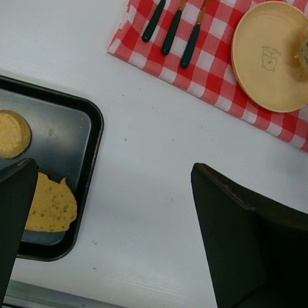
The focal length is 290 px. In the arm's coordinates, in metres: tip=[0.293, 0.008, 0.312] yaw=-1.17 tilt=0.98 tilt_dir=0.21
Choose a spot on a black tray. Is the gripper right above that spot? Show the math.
Black tray: pixel (76, 112)
Where the gripper would land: (68, 158)
Gap right in the picture ≈ 0.011 m
Gap up in the picture ≈ 0.069 m
Picture right, in the arm's axes = (cos(yaw), sin(yaw)) = (cos(-1.17), sin(-1.17)) = (0.390, -0.921)
Picture up, in the arm's axes = (-sin(yaw), cos(yaw)) = (0.921, 0.390)
Move = gap right · picture right + gap up · picture up = 0.011 · (0.390, -0.921) + 0.069 · (0.921, 0.390) = (0.068, 0.017) m
Goal = tip + move = (0.293, 0.008) + (0.068, 0.017) = (0.361, 0.025) m
Distance to move = √(0.068² + 0.017²) = 0.070 m
Lined up (within 0.02 m)? 0.070 ≥ 0.02, so no
